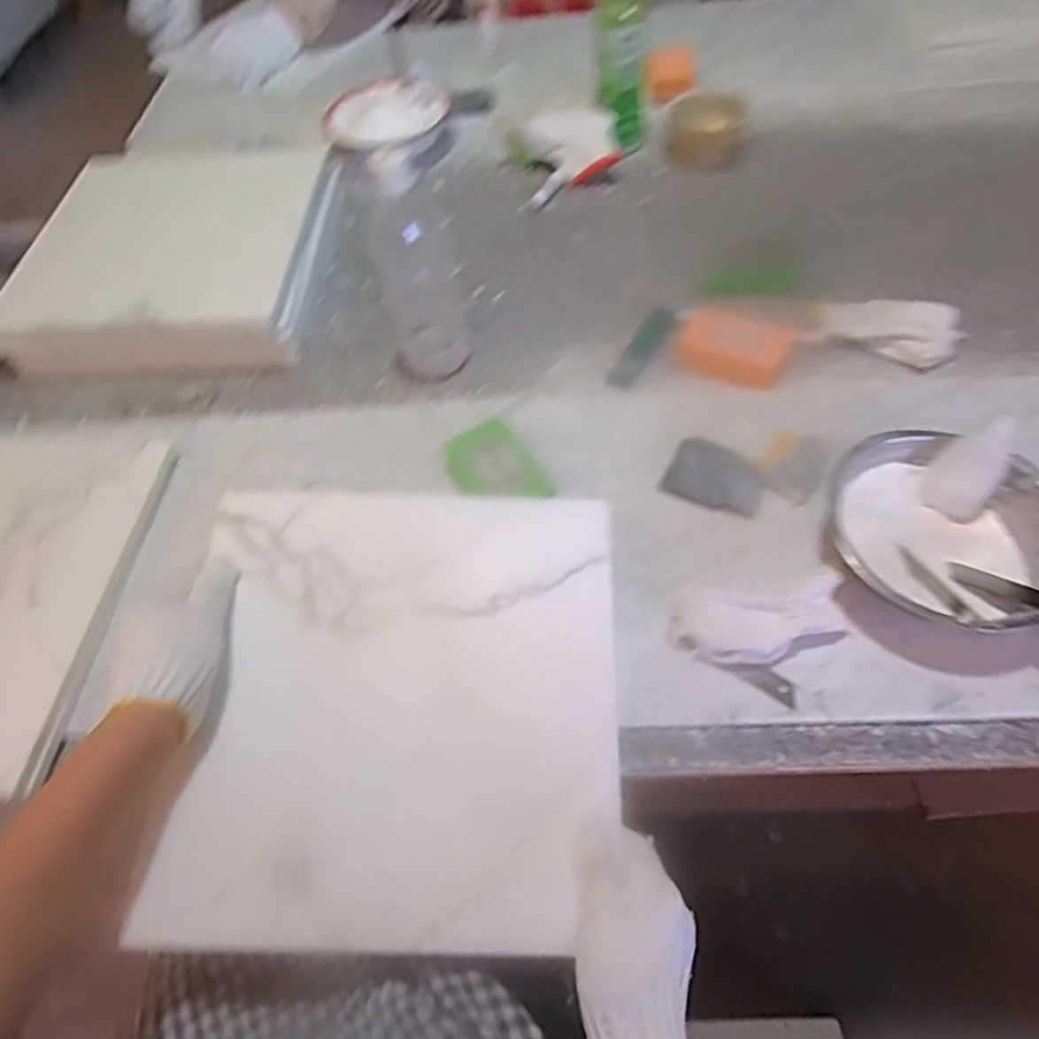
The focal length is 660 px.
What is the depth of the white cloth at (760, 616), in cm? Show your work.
Edge pixels: (672, 638), (841, 610)
Actual size ≈ 12.2 cm
Size in pixels = √((841 - 672)² + (638 - 610)²) = 171 px
Depth = focal length × actual size / size in pixels = 660 × 12.2 / 171 = 47.1 cm
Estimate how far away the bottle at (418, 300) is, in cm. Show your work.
Edge pixels: (394, 199), (442, 381)
Actual size ≈ 20.1 cm
Size in pixels = √((442 - 394)² + (381 - 199)²) = 188 px
Depth = focal length × actual size / size in pixels = 660 × 20.1 / 188 = 70.6 cm
